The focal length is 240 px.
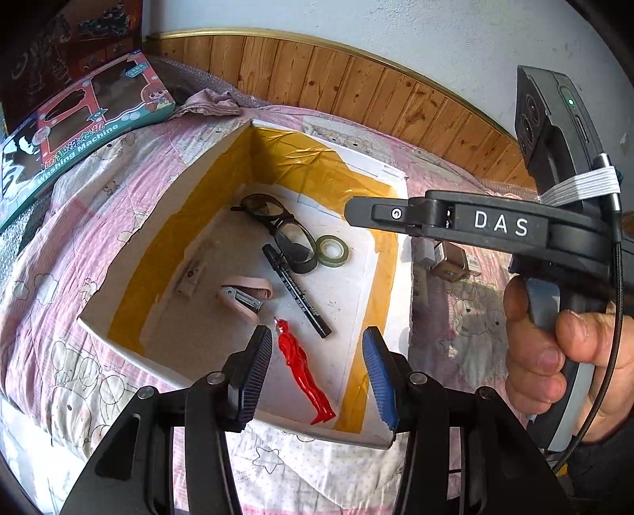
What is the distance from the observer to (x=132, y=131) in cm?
32.6

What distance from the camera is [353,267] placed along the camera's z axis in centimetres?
33.9

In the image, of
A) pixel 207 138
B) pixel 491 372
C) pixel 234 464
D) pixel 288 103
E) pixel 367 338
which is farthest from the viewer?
pixel 288 103

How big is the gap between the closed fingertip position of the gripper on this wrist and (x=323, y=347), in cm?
14.7

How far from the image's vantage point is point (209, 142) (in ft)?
1.38

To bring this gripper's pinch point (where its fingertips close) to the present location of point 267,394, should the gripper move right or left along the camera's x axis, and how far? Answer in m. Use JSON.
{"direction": "left", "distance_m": 0.050}

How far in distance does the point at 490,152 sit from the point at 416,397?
843 millimetres

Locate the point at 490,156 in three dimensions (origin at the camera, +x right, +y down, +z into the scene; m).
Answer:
(0.568, -0.369, 0.585)

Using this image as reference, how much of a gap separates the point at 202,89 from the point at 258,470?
31.28 inches

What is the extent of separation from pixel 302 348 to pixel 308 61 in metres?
0.64

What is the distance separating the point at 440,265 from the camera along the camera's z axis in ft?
1.17

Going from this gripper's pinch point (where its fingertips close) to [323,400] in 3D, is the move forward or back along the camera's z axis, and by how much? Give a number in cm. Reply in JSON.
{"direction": "forward", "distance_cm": 9.5}

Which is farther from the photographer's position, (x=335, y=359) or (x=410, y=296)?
(x=335, y=359)

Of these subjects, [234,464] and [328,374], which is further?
[328,374]

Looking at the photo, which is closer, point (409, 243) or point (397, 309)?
point (397, 309)

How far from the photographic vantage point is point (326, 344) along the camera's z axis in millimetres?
269

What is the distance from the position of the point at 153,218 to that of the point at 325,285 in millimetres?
216

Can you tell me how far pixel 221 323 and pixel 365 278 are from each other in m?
0.20

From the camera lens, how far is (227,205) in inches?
12.82

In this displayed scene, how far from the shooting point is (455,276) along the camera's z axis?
366 mm

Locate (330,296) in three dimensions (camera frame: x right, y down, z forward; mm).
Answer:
(17, 35, 306)

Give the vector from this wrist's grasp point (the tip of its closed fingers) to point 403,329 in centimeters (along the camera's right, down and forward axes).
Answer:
(6.4, 1.0, 3.9)

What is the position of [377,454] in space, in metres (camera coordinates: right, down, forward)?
(0.067, 0.206, 0.205)

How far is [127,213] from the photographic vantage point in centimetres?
28.7

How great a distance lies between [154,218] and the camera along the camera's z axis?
17.3cm

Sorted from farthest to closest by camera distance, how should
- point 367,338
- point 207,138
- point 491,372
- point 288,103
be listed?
point 288,103 → point 207,138 → point 491,372 → point 367,338

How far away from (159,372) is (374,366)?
0.387 ft
